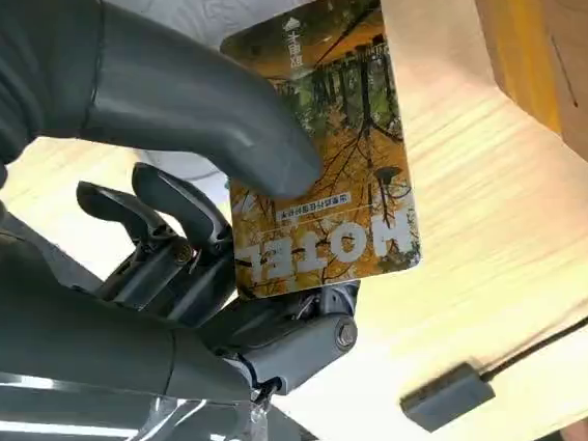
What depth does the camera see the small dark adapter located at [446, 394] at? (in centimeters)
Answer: 36.0 cm
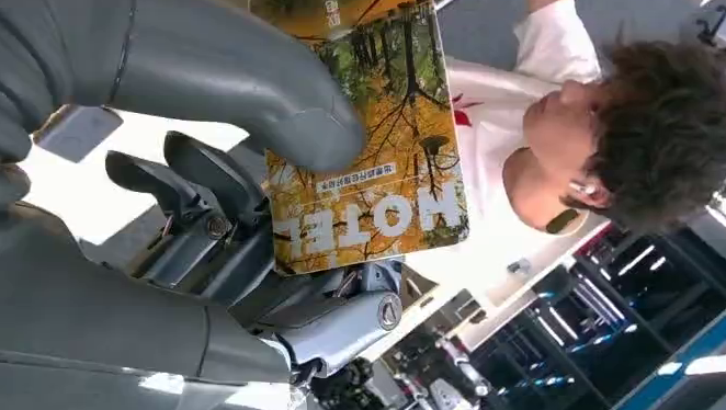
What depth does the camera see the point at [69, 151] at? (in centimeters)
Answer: 47.5 cm
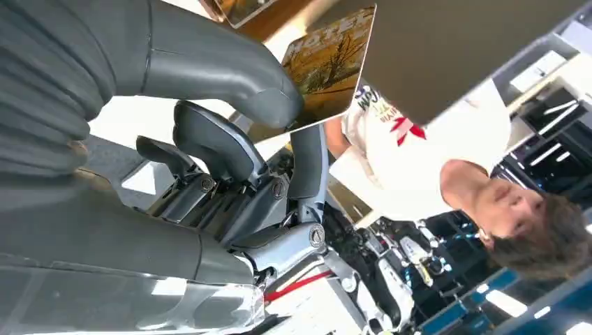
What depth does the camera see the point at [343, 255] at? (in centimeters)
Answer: 192.4 cm
